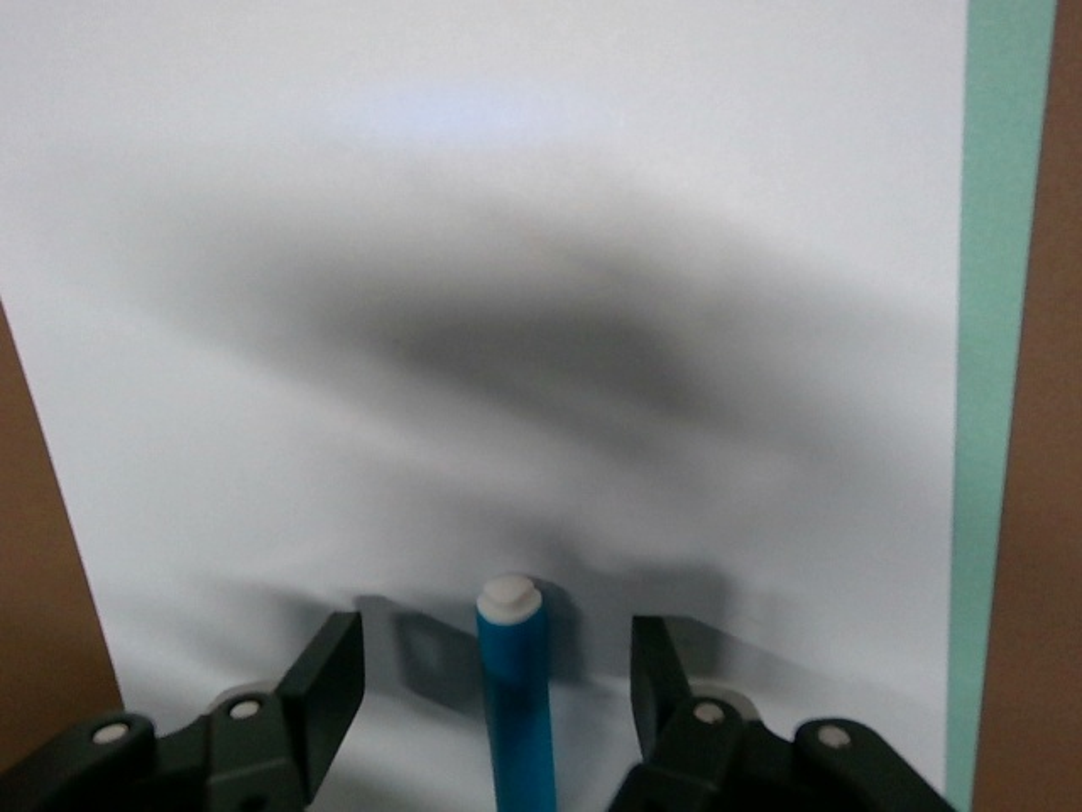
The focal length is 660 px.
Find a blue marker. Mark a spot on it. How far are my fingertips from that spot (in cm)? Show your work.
Where the fingertips would meet: pixel (502, 647), depth ≈ 16.4 cm
Blue marker: pixel (516, 713), depth ≈ 15.5 cm
Forward = object depth - fingertip depth = 15.5 - 16.4 = -0.9 cm
Right of the fingertips ≈ 0.4 cm
Down from the fingertips ≈ 1.3 cm
Distance = √(forward² + right² + down²) = √((-0.9)² + 0.4² + 1.3²) = 1.6 cm
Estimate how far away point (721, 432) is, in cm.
14.7
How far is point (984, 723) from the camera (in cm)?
16.2
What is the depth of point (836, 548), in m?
0.15
